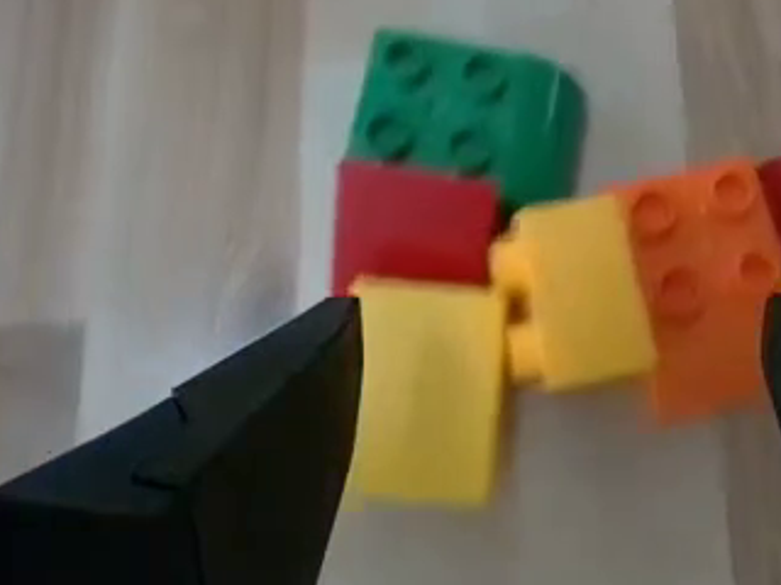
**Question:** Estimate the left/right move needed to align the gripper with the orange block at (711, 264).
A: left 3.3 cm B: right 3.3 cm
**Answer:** B

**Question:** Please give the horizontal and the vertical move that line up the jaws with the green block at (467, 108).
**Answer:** Left 1.5 cm, then up 1.7 cm.

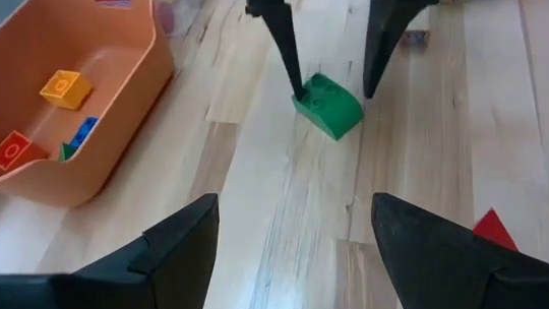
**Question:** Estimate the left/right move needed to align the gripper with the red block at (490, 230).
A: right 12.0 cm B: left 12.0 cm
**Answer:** A

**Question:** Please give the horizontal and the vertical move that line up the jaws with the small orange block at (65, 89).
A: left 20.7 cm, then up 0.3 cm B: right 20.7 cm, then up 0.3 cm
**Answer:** A

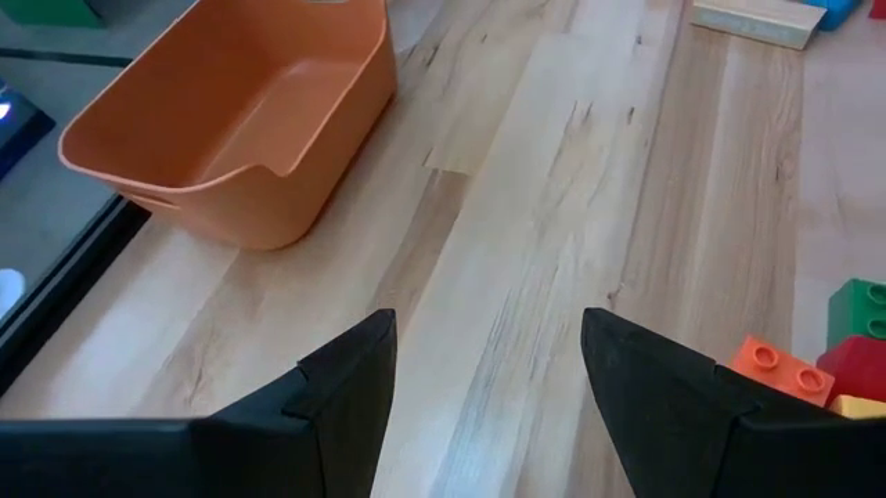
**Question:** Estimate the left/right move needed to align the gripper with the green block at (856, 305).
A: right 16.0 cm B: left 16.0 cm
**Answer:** A

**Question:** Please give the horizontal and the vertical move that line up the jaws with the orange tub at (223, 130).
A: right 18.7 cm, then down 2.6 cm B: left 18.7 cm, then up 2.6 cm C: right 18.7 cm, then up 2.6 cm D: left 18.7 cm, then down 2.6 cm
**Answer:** B

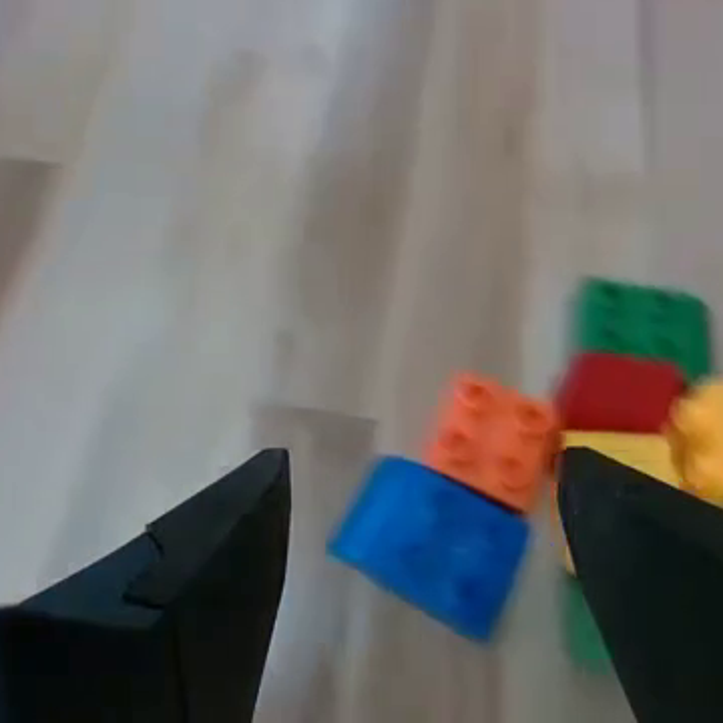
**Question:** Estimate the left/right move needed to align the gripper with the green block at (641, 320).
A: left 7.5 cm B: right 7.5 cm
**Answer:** B

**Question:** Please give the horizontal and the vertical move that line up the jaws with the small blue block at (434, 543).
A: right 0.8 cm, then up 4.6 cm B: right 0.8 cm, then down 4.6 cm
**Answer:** B

